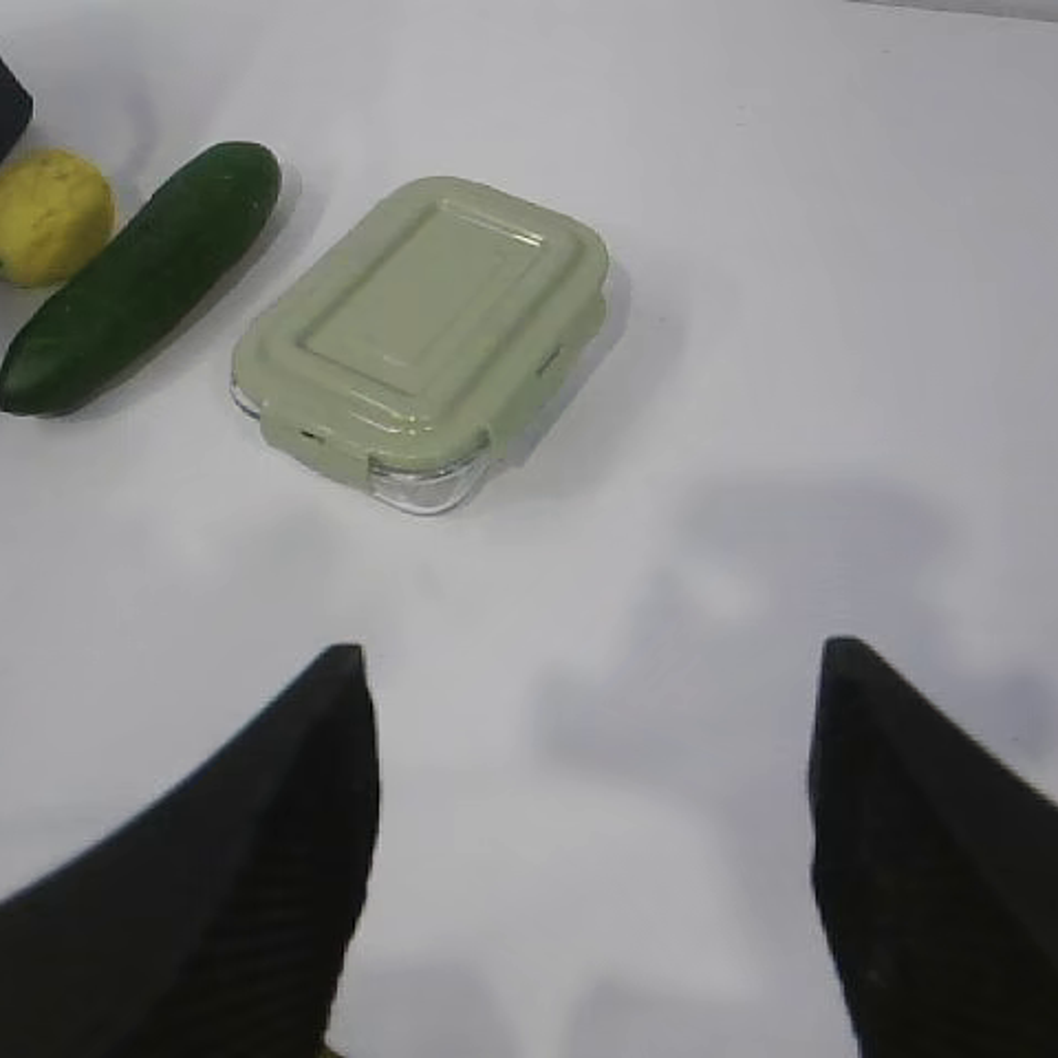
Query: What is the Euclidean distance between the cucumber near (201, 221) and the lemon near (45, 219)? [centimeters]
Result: 6.6
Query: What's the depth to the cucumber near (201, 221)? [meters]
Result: 0.466
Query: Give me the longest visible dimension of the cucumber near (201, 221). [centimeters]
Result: 16.6
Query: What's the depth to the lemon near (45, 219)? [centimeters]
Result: 46.5
